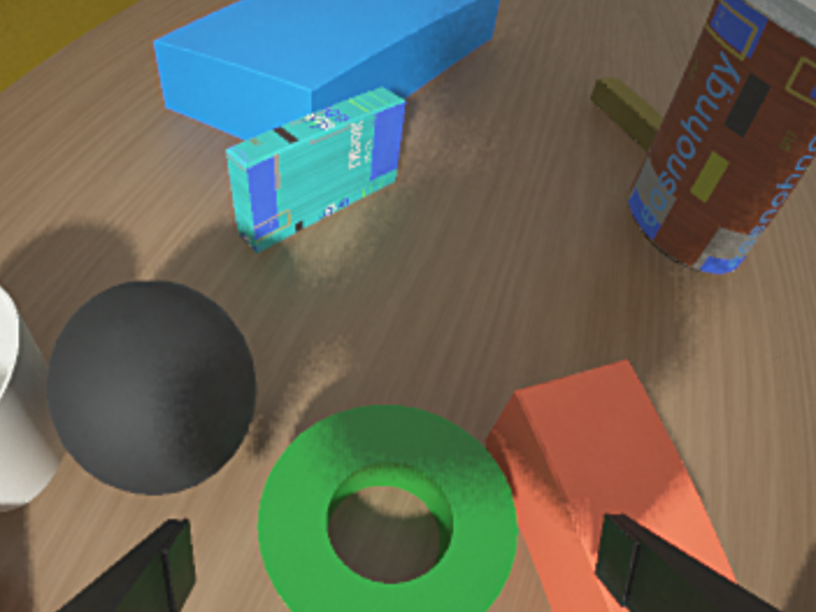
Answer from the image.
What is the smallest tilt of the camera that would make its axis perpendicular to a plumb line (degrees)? 51
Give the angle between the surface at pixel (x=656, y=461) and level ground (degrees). 0
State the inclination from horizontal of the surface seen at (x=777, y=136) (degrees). 90
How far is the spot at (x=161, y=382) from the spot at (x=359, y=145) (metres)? 0.126
